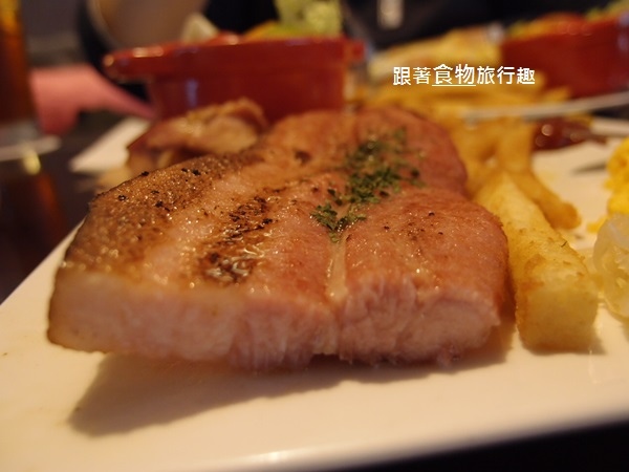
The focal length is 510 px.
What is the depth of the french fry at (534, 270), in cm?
15.5
